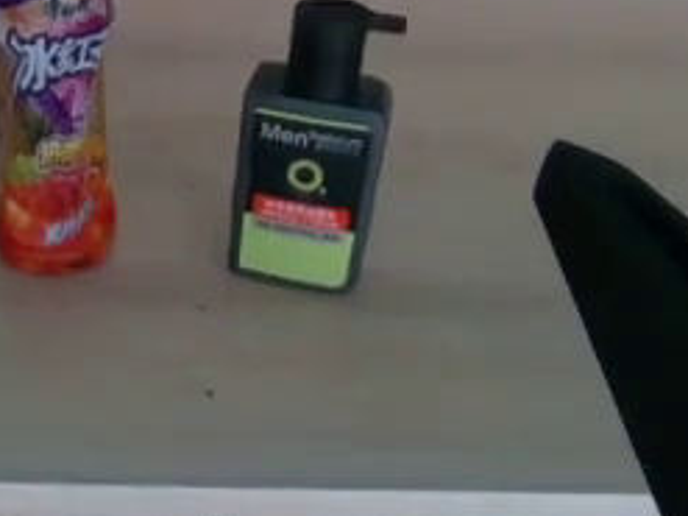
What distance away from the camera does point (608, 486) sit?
0.36 meters

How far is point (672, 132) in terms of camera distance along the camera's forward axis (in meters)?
0.59

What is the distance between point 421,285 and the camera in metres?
0.43

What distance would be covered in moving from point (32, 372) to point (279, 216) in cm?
11.8

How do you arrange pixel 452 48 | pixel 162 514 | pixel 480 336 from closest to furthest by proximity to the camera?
pixel 162 514
pixel 480 336
pixel 452 48

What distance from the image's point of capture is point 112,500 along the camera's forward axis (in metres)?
0.32

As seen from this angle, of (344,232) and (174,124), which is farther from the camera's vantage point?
(174,124)

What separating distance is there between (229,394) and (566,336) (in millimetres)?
153

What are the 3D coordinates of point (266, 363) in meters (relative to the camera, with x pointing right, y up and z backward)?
(-0.032, -0.043, -0.374)

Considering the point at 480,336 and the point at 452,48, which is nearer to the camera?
the point at 480,336

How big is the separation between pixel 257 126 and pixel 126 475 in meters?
0.14

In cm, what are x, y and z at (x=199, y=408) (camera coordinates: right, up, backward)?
(-5.6, -5.8, -35.0)

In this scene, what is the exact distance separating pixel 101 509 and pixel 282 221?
5.16 inches

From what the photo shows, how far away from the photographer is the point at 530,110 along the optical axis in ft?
1.93

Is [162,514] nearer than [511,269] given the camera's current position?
Yes

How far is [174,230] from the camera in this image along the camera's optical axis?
431 millimetres

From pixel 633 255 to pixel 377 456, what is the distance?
25.2 centimetres

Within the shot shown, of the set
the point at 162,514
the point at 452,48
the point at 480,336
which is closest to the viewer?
the point at 162,514

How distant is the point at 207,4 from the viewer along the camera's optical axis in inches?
25.80

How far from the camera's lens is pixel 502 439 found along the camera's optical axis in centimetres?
37.1

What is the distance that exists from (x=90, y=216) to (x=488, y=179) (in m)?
0.23

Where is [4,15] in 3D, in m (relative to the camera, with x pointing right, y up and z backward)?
(-0.118, 0.086, -0.301)

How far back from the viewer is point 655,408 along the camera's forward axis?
0.353 feet
